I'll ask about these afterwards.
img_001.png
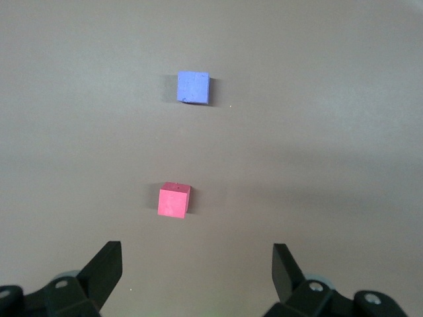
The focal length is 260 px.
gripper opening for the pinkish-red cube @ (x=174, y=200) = 0.066 meters
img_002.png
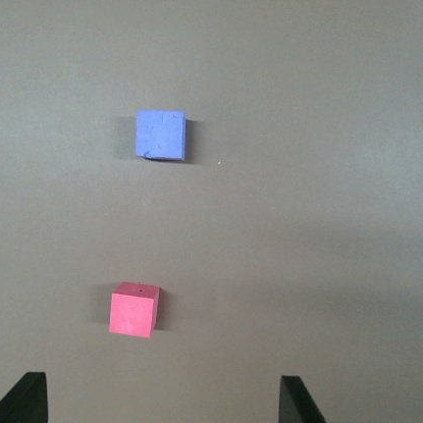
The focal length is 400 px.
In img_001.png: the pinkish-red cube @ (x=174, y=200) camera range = 0.554 meters
